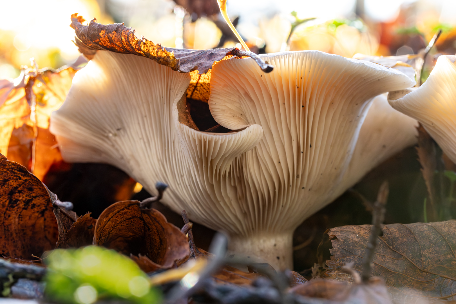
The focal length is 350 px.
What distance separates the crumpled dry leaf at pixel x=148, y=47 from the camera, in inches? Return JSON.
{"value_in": 3.6}

